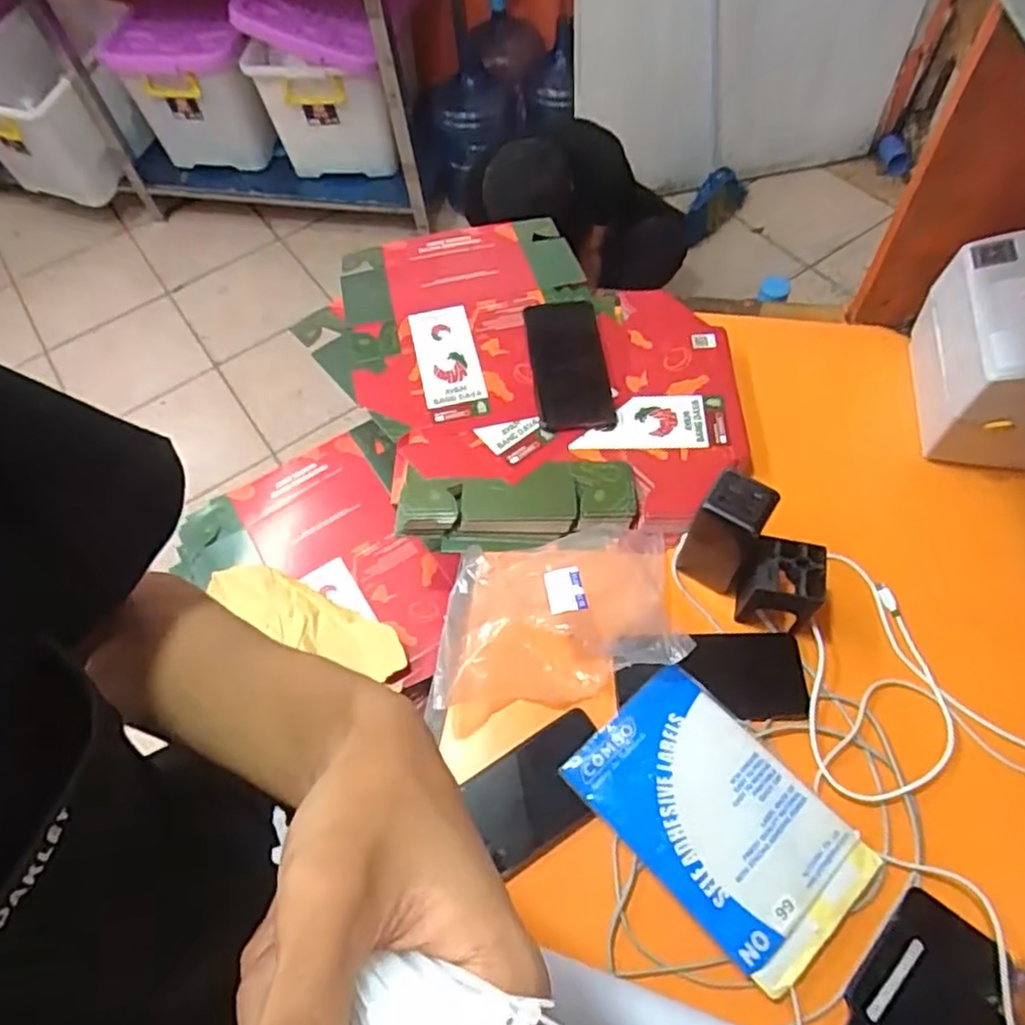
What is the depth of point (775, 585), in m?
0.586
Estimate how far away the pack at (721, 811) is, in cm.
55.2
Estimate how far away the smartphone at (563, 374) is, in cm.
75.0
